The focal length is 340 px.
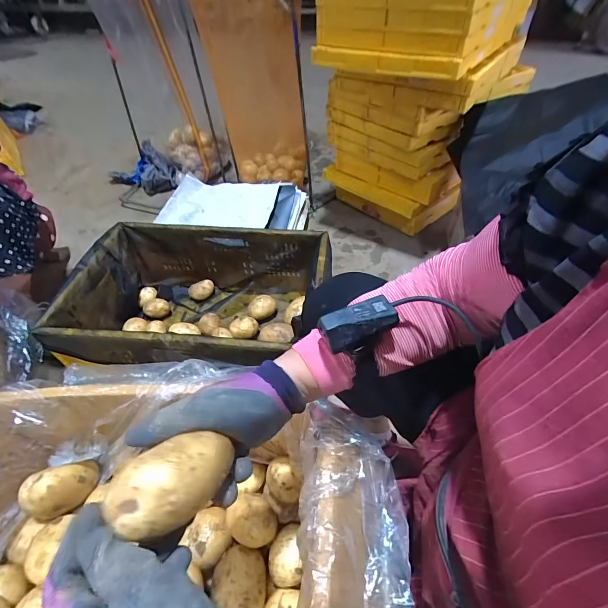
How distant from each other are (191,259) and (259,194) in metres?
0.406

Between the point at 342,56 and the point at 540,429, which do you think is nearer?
the point at 540,429

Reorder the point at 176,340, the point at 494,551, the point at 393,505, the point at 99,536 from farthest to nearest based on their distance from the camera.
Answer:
the point at 176,340 → the point at 393,505 → the point at 494,551 → the point at 99,536

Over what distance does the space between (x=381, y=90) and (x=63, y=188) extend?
1577mm

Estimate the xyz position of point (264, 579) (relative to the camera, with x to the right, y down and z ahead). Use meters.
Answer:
(-0.057, 0.396, 0.490)

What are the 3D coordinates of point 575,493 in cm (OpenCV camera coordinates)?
(14.2, 9.9, 17.4)

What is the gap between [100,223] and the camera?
1.386 meters

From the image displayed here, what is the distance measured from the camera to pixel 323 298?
0.433 meters

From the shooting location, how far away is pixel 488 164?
882mm

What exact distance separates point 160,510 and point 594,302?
0.959 feet

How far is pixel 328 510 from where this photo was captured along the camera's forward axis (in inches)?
13.76

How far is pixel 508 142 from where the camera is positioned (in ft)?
2.937

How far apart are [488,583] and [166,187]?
5.447ft

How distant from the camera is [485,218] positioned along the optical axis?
0.796 meters

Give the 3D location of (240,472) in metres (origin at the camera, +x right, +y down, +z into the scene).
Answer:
(-0.055, 0.147, 0.297)

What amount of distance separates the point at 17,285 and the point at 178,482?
2.999ft

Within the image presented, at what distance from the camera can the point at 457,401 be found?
38.7 centimetres

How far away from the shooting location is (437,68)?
0.816 m

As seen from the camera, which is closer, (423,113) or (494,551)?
(494,551)

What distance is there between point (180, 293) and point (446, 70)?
0.937 metres

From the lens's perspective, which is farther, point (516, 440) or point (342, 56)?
point (342, 56)

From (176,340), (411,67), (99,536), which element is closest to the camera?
(99,536)

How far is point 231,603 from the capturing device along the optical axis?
0.462 meters
